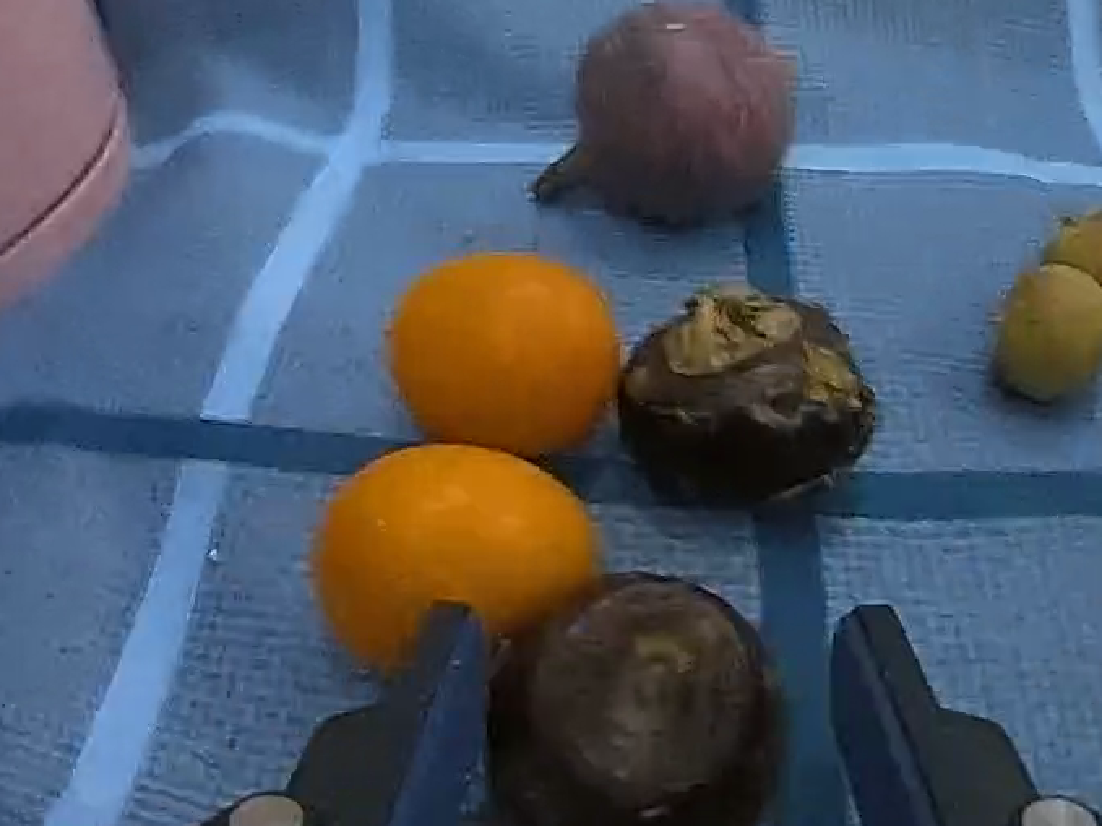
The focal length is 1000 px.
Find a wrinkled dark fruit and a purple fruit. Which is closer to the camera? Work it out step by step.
Wrinkled dark fruit: at (745, 393), depth ≈ 15.7 cm
Purple fruit: at (680, 133), depth ≈ 19.9 cm
Comparison: 15.7 < 19.9
Closer: wrinkled dark fruit
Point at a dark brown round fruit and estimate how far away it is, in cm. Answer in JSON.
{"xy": [633, 724], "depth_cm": 11.7}
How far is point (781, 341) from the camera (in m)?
0.163
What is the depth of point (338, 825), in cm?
7.8
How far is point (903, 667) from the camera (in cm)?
10.2
